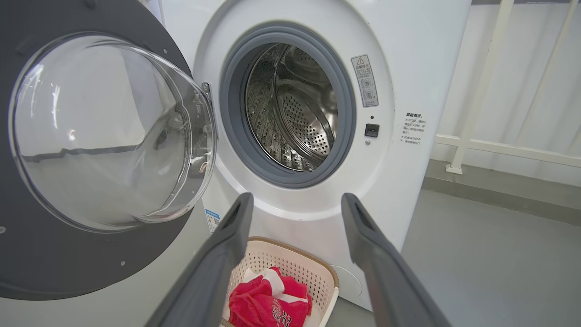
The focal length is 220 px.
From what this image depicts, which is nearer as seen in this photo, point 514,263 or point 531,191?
point 514,263

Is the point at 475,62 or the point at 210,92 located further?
the point at 475,62

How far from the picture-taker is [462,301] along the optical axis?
21.33 inches

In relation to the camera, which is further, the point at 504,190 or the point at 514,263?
the point at 504,190

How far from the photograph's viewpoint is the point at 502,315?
1.645 feet

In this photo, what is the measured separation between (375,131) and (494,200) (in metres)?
0.918

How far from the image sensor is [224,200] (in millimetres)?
642

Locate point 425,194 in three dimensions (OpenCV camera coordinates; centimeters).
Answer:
(61.9, 14.5, 98.6)

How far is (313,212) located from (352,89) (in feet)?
0.910

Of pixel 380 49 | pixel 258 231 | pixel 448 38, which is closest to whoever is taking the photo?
pixel 448 38

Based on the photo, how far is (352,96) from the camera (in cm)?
37.2

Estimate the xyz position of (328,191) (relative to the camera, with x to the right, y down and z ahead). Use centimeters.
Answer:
(8.7, 6.2, 46.8)

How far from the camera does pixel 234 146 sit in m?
0.560

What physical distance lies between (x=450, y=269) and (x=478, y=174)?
2.085 feet

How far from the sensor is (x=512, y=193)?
881 mm

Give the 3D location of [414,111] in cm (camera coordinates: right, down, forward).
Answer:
(18.3, -7.3, 31.6)

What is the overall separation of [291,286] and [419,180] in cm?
34.9

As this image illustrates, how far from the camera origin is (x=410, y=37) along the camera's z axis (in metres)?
0.288

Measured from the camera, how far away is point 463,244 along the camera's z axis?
0.722m

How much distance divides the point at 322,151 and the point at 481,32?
0.785m

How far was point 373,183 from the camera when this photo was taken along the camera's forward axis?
0.389m

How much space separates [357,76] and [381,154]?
0.438ft

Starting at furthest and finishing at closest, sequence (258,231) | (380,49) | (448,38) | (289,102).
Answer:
(289,102)
(258,231)
(380,49)
(448,38)
